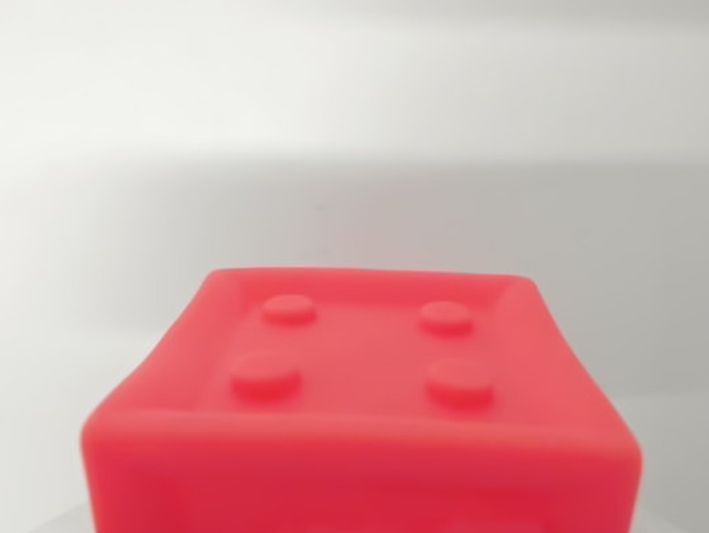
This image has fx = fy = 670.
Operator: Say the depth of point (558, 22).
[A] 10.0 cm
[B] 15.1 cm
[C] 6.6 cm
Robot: [B]
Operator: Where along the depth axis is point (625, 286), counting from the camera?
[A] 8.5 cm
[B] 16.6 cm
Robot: [B]
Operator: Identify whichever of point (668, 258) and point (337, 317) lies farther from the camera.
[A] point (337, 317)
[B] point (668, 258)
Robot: [B]
